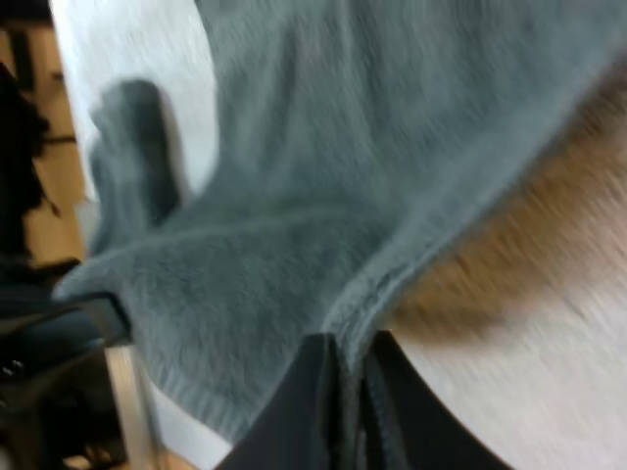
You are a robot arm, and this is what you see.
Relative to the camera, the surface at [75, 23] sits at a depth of 58 centimetres.
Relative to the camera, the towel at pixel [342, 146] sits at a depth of 28 centimetres.
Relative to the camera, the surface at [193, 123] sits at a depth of 42 centimetres.
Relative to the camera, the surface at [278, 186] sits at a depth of 33 centimetres.
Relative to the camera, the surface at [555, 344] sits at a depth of 22 centimetres.
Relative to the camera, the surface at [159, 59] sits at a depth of 44 centimetres.
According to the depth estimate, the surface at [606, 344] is 20 centimetres from the camera.
